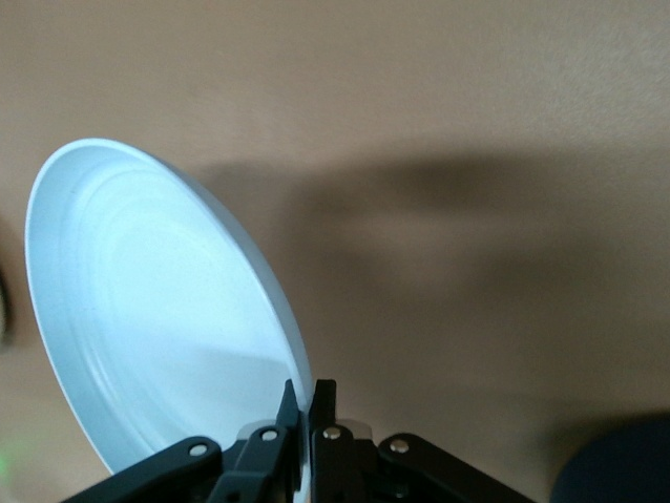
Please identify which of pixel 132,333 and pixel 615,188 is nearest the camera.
pixel 615,188
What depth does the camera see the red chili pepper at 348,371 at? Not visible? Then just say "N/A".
N/A
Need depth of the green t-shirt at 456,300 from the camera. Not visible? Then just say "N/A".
N/A
